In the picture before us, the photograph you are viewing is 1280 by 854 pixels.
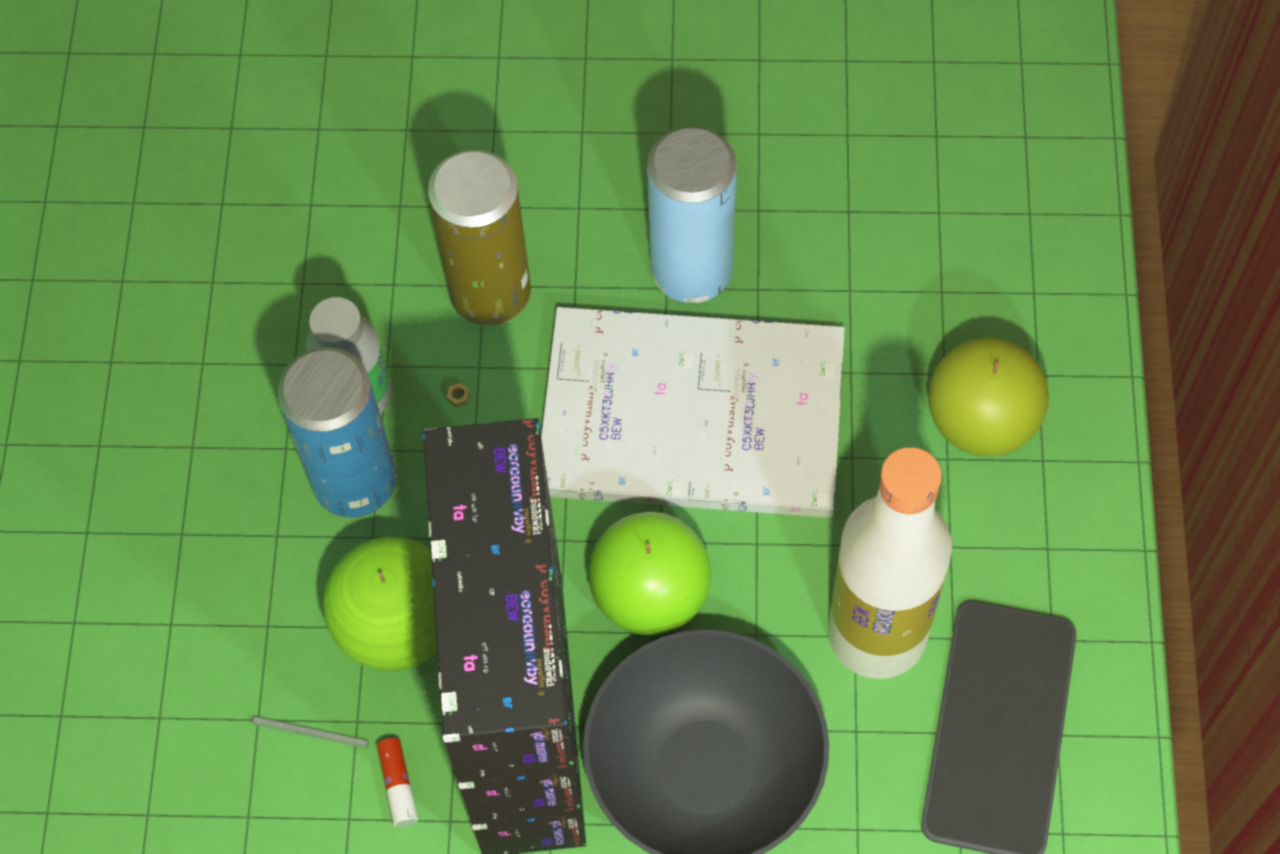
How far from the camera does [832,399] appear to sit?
141.1 centimetres

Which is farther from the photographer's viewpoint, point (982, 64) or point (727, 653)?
point (982, 64)

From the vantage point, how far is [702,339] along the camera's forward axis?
1.43 meters

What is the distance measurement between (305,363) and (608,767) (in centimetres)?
29.0

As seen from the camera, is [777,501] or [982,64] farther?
[982,64]

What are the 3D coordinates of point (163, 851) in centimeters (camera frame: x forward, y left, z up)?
(131.2, 27.6, -24.6)

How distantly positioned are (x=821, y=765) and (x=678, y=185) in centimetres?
34.9

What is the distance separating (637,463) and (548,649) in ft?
0.97

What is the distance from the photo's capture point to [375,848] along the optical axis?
4.298 ft

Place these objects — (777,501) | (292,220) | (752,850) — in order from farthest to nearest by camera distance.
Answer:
(292,220)
(777,501)
(752,850)

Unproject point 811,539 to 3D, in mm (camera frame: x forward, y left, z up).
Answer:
(1386, -105, -69)

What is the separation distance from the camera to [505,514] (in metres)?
1.15

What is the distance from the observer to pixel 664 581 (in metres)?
1.31

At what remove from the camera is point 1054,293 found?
4.775ft

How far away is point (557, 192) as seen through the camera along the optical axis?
149.5 cm

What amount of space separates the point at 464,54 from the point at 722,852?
58.4 cm

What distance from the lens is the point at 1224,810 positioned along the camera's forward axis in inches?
81.06
